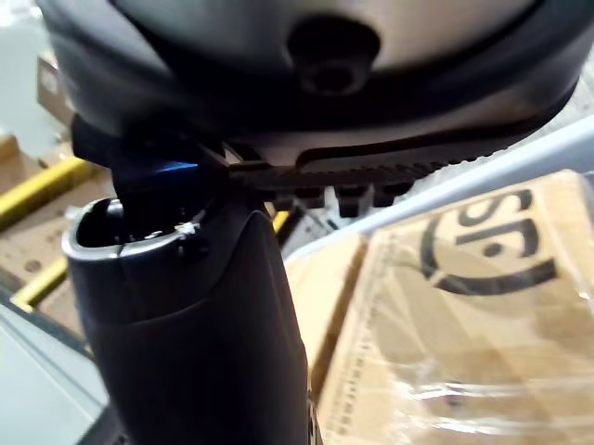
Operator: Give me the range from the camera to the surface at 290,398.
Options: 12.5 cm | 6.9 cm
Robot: 6.9 cm
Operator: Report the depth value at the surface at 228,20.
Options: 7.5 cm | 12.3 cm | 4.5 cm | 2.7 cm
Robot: 4.5 cm
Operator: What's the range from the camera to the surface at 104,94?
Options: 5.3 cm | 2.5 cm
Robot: 5.3 cm
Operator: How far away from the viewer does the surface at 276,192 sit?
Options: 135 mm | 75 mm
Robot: 75 mm
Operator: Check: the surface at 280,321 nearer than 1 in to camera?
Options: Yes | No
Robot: No
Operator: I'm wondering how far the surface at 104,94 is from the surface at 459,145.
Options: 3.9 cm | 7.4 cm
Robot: 7.4 cm
